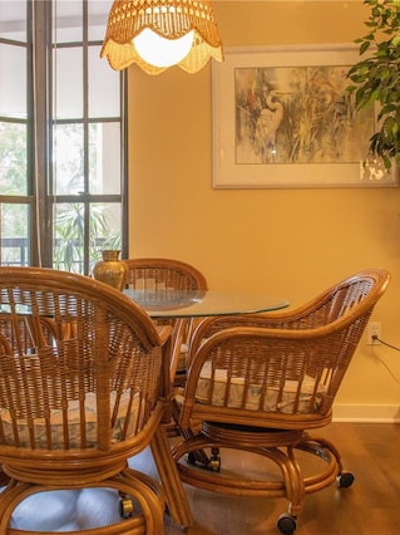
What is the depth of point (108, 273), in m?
1.99
